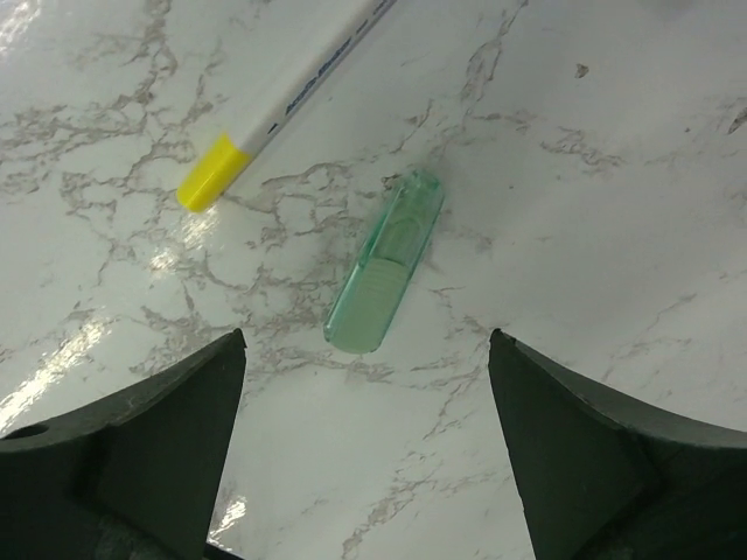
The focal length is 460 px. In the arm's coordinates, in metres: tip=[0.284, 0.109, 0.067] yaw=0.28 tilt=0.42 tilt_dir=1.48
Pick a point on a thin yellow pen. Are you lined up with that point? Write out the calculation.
Thin yellow pen: pixel (292, 99)
Where the gripper would land: (346, 275)
Offset right in the image ≈ -0.017 m
Offset up in the image ≈ 0.070 m
Image right, in the arm's axes = (cos(yaw), sin(yaw)) = (cos(0.28), sin(0.28)) = (0.961, 0.276)
Image up, in the arm's axes = (-sin(yaw), cos(yaw)) = (-0.276, 0.961)
Move = offset right * image right + offset up * image up = -0.017 * (0.961, 0.276) + 0.070 * (-0.276, 0.961) = (-0.036, 0.063) m
New position = tip + move = (0.284, 0.109) + (-0.036, 0.063) = (0.248, 0.172) m
Length of the move = sqrt((-0.036)^2 + 0.063^2) = 0.073 m
Lined up (within 0.02 m)? 0.073 >= 0.02, so no
